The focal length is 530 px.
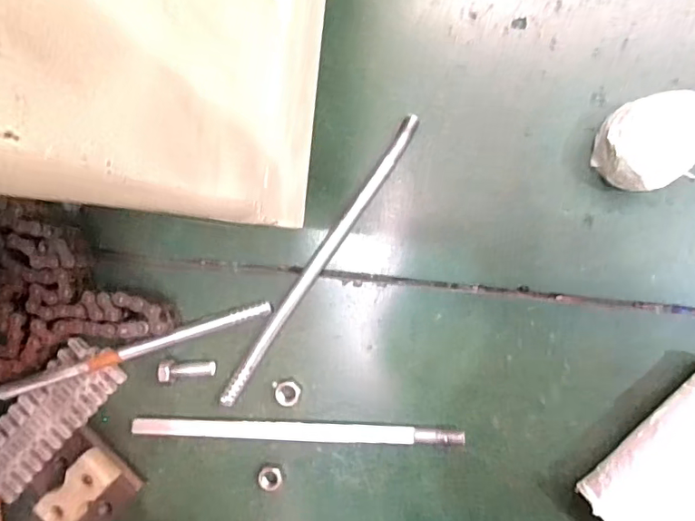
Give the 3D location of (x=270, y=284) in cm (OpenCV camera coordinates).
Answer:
(-6.0, 1.9, 41.4)

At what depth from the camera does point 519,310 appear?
15.21 inches

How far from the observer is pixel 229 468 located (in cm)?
41.7

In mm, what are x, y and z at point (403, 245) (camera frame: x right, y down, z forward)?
(42, -11, 398)

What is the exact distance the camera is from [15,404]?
0.424 m

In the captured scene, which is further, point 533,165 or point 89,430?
point 89,430

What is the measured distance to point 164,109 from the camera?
0.108 m

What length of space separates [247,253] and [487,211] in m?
0.186

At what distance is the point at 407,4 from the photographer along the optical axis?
0.383 metres

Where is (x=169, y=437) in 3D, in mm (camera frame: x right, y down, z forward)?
(-141, 140, 419)

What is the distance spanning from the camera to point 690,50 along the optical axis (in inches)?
14.45

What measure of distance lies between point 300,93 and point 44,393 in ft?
1.103

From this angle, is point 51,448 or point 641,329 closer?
point 641,329

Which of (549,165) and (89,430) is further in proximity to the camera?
(89,430)

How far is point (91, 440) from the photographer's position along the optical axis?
1.365 ft

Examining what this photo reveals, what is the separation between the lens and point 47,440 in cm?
41.9

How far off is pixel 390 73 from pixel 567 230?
170 millimetres

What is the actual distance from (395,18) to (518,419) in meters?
0.306

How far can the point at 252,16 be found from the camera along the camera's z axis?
0.156 metres

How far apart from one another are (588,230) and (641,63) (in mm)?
121

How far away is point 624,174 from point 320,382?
256mm
